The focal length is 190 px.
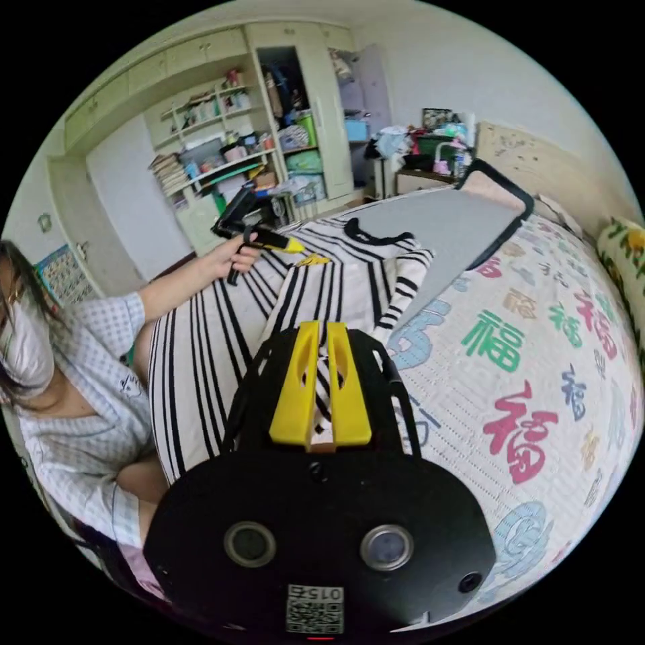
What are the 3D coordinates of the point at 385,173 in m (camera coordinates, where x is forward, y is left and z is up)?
(1.486, -0.623, 1.542)

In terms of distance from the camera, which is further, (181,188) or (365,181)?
(365,181)

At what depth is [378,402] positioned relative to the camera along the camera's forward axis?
0.07 meters

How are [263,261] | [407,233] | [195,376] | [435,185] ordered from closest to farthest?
1. [195,376]
2. [407,233]
3. [263,261]
4. [435,185]

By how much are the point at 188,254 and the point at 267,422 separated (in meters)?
2.93

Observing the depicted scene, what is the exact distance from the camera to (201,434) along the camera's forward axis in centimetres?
19.9

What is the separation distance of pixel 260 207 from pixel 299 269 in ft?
7.79

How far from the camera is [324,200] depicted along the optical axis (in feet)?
6.95

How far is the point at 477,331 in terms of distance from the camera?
232 millimetres

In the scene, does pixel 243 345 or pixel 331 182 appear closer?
pixel 243 345

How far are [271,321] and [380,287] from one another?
0.628 ft

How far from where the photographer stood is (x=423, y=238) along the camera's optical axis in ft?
1.38

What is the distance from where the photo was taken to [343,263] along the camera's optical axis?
0.37 m

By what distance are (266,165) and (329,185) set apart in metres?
0.81

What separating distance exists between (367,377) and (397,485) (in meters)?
0.05

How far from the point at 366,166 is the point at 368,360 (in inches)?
119.98

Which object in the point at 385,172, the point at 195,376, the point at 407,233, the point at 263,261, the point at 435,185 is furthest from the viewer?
the point at 385,172

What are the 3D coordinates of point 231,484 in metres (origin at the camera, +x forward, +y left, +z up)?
(0.038, 0.026, -0.045)

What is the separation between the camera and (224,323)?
330 mm

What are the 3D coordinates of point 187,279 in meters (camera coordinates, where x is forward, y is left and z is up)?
(0.383, 0.332, 0.115)

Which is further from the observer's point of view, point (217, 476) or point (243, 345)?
point (243, 345)

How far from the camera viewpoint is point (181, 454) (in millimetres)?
179

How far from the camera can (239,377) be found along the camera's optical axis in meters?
0.25
